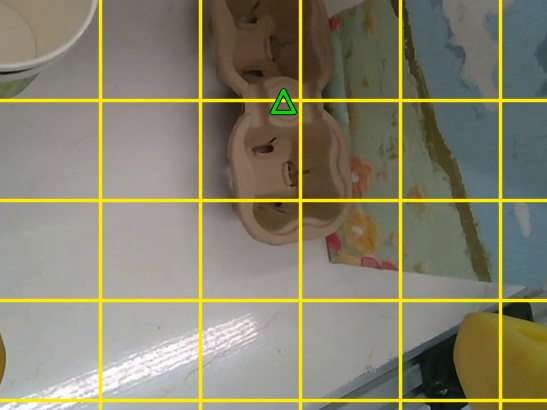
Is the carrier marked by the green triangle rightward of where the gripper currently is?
Yep.

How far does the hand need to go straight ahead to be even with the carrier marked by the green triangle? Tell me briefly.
The carrier marked by the green triangle: 26.3 cm.

